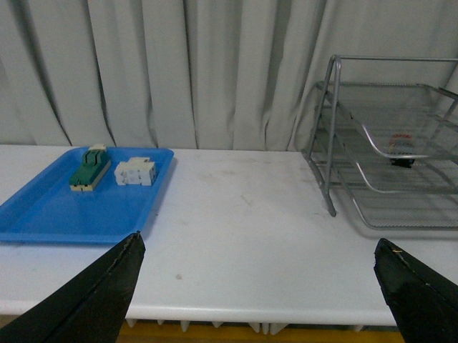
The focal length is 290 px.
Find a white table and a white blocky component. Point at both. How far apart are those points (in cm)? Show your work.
White table: at (243, 236), depth ≈ 48.0 cm
White blocky component: at (137, 173), depth ≈ 58.8 cm
Offset across the image ≈ 23.9 cm
Depth offset = 58.8 - 48.0 = 10.8 cm
Total distance = √(offset across the image² + depth offset²) = √(23.9² + 10.8²) = 26.2 cm
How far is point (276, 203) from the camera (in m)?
0.563
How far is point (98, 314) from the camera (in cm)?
7.3
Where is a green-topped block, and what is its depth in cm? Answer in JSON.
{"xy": [89, 168], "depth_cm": 61.0}
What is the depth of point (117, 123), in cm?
71.0
